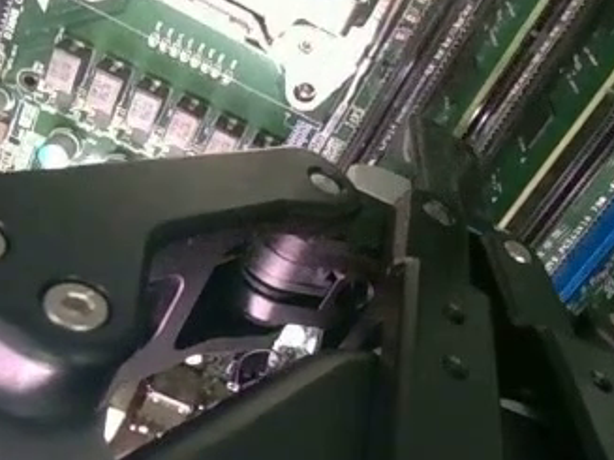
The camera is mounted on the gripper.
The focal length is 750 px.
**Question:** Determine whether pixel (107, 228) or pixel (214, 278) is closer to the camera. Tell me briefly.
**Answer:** Pixel (107, 228), it seems.

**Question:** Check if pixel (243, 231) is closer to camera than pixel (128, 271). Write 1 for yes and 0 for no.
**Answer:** 0

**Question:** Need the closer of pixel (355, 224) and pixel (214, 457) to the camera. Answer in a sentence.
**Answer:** Pixel (214, 457) is closest.

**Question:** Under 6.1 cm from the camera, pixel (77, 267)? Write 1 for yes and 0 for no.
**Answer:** 0

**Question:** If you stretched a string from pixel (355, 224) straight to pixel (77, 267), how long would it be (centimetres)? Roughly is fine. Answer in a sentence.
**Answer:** The distance is about 5 cm.

